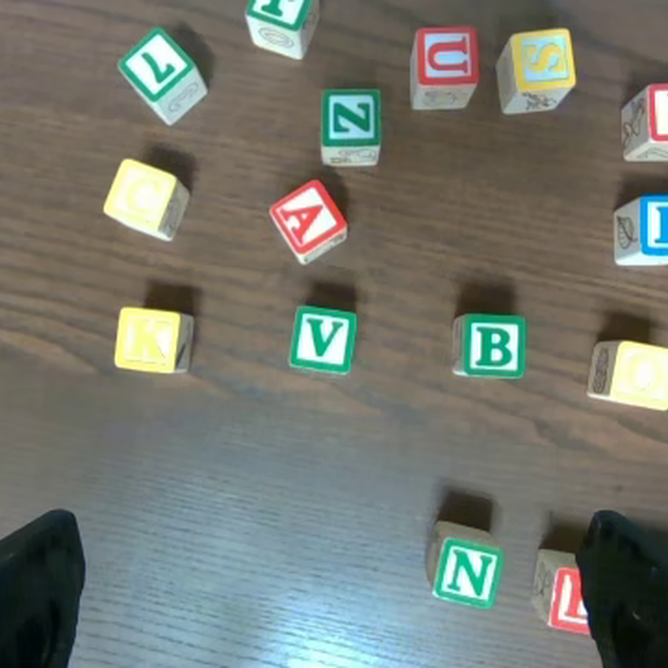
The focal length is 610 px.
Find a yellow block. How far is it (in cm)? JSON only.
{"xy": [145, 344], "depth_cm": 29.8}
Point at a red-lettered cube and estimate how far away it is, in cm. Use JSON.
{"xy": [307, 216], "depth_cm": 29.8}
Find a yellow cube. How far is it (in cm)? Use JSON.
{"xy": [631, 372], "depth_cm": 29.2}
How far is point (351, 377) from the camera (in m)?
0.325
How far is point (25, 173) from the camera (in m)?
0.333
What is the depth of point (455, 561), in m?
0.290
